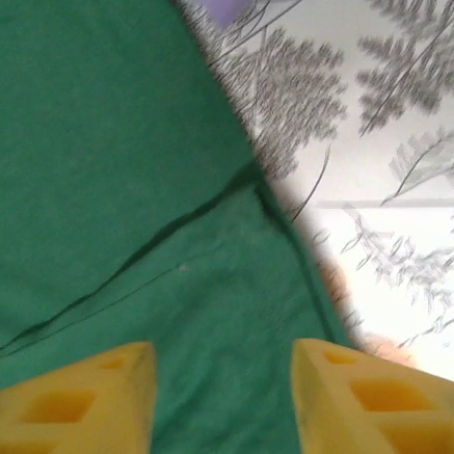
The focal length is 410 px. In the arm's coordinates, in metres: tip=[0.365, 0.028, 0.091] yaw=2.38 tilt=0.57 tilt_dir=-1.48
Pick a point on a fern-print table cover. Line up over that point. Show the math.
Fern-print table cover: pixel (424, 163)
Spot straight below the gripper: (304, 280)
Gap right in the image ≈ 0.042 m
Gap up in the image ≈ 0.044 m
Image right, in the arm's axes = (cos(yaw), sin(yaw)) = (cos(2.38), sin(2.38)) = (-0.724, 0.690)
Image up, in the arm's axes = (-sin(yaw), cos(yaw)) = (-0.690, -0.724)
Move = gap right · image right + gap up · image up = 0.042 · (-0.724, 0.690) + 0.044 · (-0.690, -0.724) = (-0.061, -0.003) m
Target = tip + move = (0.365, 0.028) + (-0.061, -0.003) = (0.304, 0.025) m
Distance to move = √((-0.061)² + (-0.003)²) = 0.061 m
Already lined up (within 0.02 m)? 0.061 ≥ 0.02, so no
